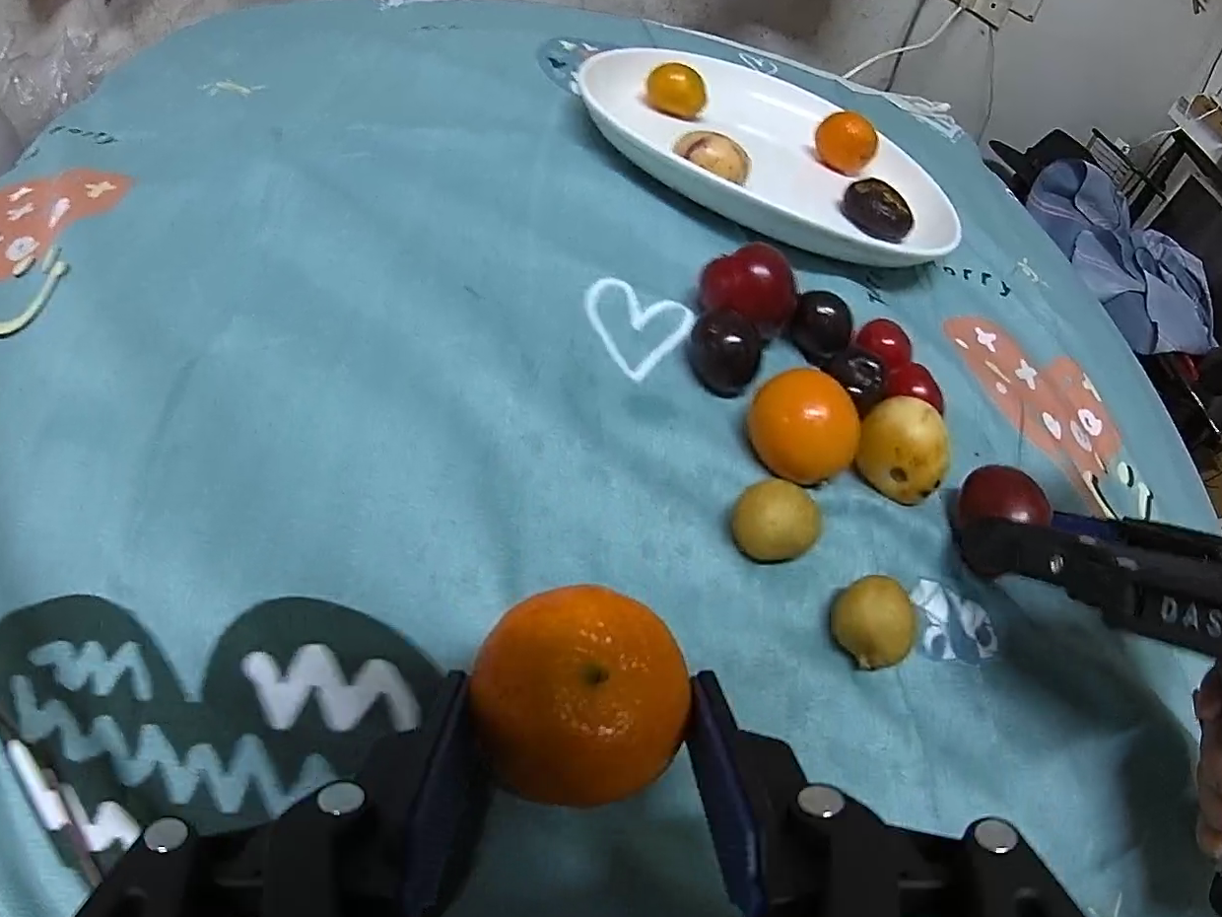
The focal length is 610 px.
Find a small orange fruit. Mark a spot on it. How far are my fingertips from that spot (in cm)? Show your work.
Where the fingertips would meet: at (577, 689), depth ≈ 13.1 cm
Small orange fruit: at (580, 676), depth ≈ 10.5 cm
Forward = object depth - fingertip depth = 10.5 - 13.1 = -2.6 cm
Right of the fingertips ≈ 0.1 cm
Down from the fingertips ≈ -0.9 cm
Distance = sqrt(forward^2 + right^2 + down^2) = sqrt((-2.6)^2 + 0.1^2 + (-0.9)^2) = 2.8 cm
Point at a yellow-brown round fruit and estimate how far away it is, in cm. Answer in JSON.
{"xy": [904, 445], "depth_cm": 18.7}
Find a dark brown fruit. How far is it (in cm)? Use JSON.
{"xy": [871, 204], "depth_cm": 28.7}
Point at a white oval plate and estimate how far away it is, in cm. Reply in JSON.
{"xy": [778, 133], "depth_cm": 35.6}
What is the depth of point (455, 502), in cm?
17.4
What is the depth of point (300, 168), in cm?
23.6
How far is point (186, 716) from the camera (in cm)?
12.5
